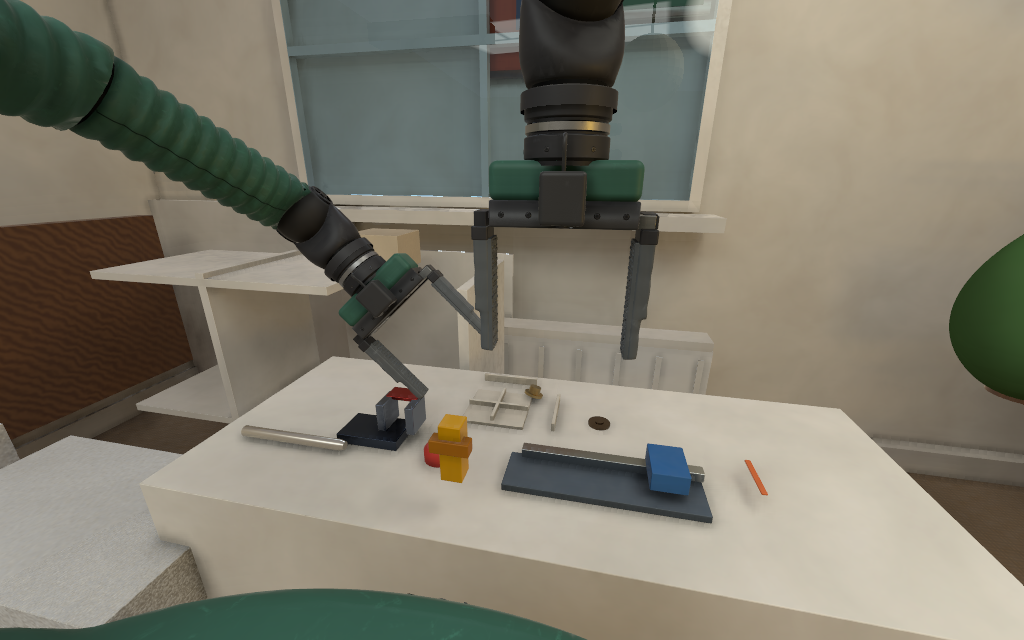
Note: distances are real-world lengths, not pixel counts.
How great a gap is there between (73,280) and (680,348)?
275.8 cm

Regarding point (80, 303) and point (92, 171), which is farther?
point (92, 171)

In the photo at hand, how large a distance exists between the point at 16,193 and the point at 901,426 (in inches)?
176.31

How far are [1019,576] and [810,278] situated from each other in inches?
51.79

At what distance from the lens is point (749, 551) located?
23.00 inches

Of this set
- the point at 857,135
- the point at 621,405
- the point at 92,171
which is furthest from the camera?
the point at 92,171

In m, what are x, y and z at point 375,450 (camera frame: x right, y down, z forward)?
(-0.270, 0.258, 0.794)

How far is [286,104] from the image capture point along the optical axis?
7.098 feet

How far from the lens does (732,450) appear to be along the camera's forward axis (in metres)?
0.802

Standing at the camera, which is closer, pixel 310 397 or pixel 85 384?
pixel 310 397

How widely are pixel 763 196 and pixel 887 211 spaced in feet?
1.670

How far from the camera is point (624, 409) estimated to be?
3.091ft

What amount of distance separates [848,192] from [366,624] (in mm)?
2321

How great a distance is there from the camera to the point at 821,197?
1.797 metres

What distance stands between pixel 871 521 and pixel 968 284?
0.816 meters

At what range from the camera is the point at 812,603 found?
1.683 ft

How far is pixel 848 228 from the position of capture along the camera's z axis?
1.814 m

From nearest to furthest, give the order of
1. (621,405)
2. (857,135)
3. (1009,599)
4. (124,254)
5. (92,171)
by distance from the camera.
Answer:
(1009,599) < (621,405) < (857,135) < (124,254) < (92,171)

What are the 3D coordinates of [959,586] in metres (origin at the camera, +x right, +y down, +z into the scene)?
(0.597, 0.356, 0.536)

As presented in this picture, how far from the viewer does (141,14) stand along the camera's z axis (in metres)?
2.168

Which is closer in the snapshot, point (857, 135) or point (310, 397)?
point (310, 397)

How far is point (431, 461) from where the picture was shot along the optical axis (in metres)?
0.746

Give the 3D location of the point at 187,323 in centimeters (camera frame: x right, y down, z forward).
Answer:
(-219.0, 2.4, 271.0)
